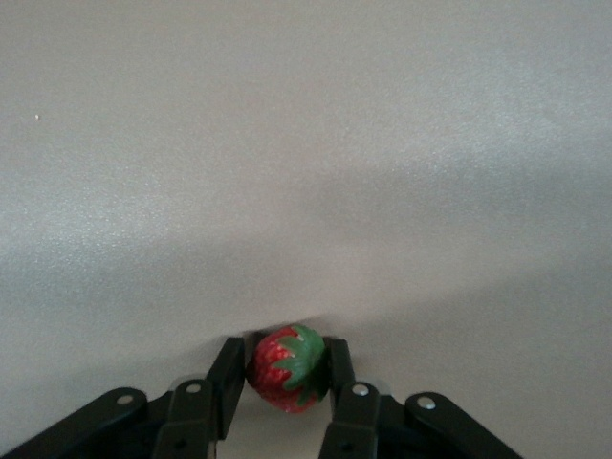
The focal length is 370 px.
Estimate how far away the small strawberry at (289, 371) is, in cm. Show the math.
Physical size ≈ 3.2 cm
Edges: (273, 405), (311, 329)
Apparent size = sqrt((311 - 273)^2 + (405 - 329)^2) = 85 px
Distance = focal length * physical size / apparent size = 370 * 3.2 / 85 = 13.9 cm
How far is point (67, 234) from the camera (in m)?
0.155
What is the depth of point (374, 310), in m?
0.157
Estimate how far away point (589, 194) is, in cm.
15.3
